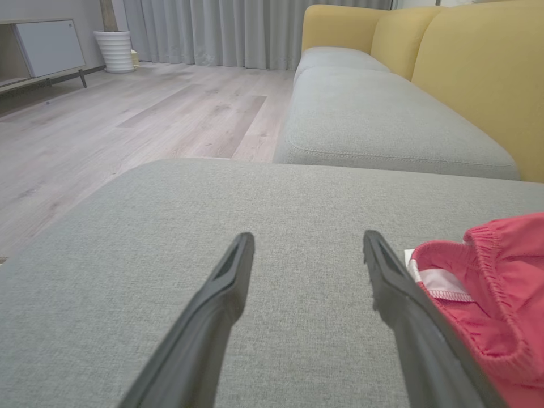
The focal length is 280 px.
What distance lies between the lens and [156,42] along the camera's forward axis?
11.725 ft

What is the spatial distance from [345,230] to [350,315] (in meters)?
0.101

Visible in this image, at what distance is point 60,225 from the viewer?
33.3 cm

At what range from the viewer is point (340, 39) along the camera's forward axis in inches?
97.22

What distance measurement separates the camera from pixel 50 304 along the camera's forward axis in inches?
9.16

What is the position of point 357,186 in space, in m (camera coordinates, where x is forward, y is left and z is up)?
(0.369, -0.117, 0.024)

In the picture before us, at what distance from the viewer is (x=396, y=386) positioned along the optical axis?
16.1cm

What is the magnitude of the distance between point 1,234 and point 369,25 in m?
2.763

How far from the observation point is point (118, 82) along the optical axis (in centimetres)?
264.6

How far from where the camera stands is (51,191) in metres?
1.090

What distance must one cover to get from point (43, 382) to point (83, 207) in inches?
9.00

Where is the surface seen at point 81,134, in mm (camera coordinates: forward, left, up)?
(1568, 996, 367)

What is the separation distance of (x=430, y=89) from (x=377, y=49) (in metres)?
1.262

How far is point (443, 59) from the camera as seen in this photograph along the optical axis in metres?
1.062

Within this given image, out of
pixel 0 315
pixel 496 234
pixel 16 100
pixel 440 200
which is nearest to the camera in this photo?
pixel 496 234

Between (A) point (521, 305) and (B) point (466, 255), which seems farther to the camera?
(B) point (466, 255)

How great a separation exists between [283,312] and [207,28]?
3927mm

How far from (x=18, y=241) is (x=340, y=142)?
3.131 feet

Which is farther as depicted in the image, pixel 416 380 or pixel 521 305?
pixel 521 305

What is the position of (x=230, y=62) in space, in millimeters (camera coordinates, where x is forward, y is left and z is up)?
(3569, 500, 1762)

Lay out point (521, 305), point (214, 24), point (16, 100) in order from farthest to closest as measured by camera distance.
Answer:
point (214, 24)
point (16, 100)
point (521, 305)

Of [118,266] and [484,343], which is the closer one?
[484,343]

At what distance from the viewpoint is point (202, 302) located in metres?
0.074
